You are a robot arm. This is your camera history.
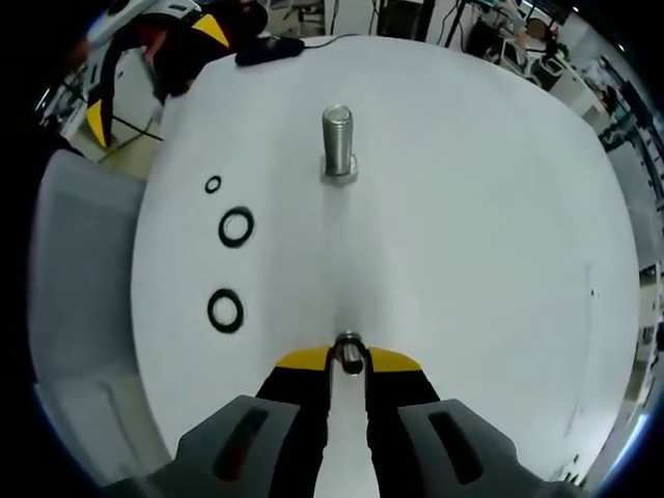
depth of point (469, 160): 182 millimetres
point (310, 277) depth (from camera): 157 millimetres
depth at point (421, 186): 174 millimetres
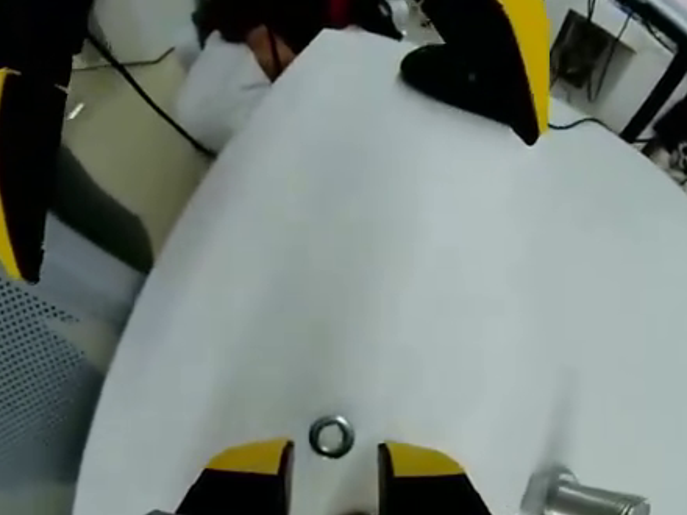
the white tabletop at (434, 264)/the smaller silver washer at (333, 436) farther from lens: The white tabletop
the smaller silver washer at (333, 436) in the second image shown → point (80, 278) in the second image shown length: 144 millimetres
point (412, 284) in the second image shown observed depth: 158 millimetres
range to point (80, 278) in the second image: 126 millimetres
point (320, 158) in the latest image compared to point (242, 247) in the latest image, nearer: Point (242, 247) in the latest image
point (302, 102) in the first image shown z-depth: 198 millimetres
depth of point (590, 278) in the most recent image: 165 millimetres
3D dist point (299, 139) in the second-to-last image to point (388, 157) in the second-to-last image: 85 millimetres
